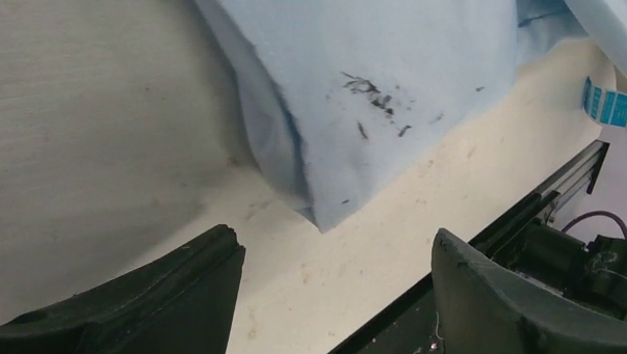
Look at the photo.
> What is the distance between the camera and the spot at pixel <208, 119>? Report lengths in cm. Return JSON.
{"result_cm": 15.0}
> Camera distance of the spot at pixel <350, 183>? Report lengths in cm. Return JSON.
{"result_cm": 16.2}
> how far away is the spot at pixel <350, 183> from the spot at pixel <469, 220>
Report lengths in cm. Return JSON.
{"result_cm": 23.7}
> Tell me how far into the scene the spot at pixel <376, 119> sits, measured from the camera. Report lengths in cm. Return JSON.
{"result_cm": 15.7}
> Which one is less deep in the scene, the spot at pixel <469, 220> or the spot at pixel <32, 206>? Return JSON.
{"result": "spot at pixel <32, 206>"}
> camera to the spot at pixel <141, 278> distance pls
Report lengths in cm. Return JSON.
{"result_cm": 9.9}
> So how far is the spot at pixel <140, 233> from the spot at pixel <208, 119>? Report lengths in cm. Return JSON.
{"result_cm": 4.3}
